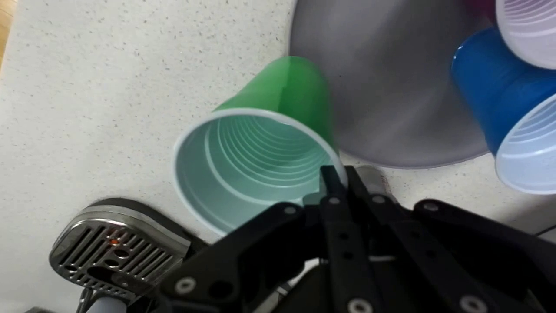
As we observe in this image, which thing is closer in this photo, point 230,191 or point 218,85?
point 230,191

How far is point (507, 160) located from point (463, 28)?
11.5cm

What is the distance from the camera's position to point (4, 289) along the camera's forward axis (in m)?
0.576

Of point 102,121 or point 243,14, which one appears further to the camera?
point 102,121

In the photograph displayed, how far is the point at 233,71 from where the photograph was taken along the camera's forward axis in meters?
0.296

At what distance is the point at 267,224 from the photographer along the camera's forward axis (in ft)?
0.359

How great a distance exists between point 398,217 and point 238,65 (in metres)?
0.223

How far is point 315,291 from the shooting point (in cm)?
8.3

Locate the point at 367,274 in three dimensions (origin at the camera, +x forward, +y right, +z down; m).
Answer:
(0.080, 0.022, 0.031)

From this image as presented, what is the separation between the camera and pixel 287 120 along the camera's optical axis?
136mm

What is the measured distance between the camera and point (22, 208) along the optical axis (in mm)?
430

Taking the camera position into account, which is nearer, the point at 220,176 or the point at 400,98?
the point at 220,176

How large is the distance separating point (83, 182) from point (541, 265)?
1.450ft

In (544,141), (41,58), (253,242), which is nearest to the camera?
(253,242)

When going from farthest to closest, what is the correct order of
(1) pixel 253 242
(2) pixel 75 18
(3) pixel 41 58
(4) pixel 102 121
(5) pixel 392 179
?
(5) pixel 392 179, (4) pixel 102 121, (3) pixel 41 58, (2) pixel 75 18, (1) pixel 253 242

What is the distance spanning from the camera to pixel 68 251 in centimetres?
41.2

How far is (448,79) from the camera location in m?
0.291

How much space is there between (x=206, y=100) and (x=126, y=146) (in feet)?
0.380

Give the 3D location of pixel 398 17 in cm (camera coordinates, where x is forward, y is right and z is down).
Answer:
(25.9, 9.6, -11.1)

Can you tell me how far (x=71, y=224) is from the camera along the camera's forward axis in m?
0.387

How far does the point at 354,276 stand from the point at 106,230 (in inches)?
15.25

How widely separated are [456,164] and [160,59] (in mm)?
333

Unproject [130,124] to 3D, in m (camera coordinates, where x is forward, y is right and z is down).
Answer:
(0.338, -0.160, -0.031)
